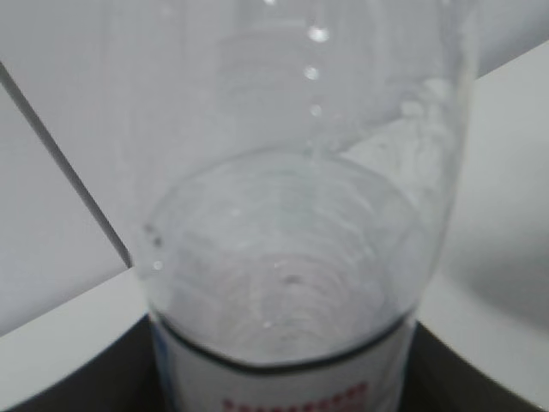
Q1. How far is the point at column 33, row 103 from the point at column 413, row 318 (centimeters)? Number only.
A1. 31

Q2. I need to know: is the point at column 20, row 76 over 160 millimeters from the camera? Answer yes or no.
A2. yes

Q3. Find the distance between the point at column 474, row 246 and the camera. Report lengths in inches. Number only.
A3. 11

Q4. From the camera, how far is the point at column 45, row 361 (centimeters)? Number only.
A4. 31

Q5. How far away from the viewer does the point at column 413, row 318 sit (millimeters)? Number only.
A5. 247

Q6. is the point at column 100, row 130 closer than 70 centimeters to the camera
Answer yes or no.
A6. yes

